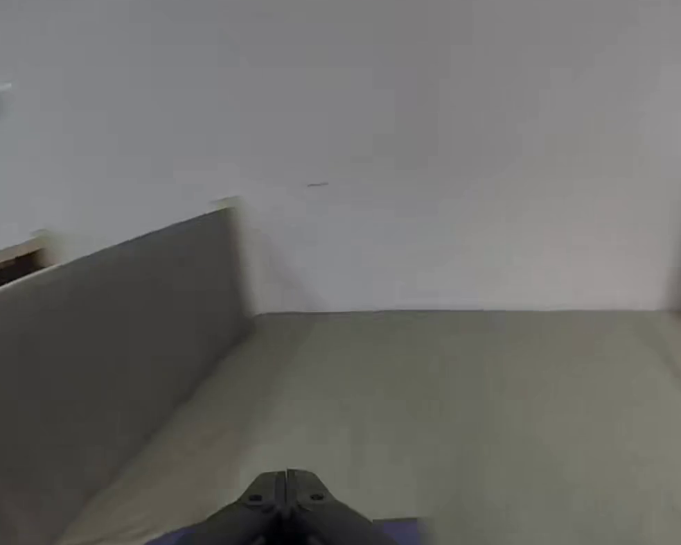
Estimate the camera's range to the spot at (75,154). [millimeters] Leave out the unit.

1220

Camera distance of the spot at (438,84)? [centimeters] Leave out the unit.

101.1

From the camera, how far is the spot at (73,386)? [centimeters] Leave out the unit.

47.3

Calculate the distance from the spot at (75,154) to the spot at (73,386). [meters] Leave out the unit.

1.145

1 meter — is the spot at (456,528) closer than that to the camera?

yep

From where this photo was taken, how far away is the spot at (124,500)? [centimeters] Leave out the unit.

46.9

